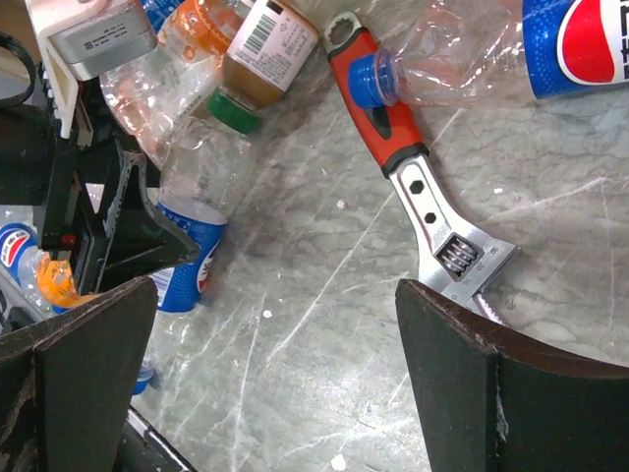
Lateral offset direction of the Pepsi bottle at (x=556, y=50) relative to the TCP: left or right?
right
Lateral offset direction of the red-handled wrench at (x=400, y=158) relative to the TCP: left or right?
right
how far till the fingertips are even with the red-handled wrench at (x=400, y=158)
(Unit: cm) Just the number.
11.4
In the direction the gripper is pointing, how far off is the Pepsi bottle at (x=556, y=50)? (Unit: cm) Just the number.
8.9
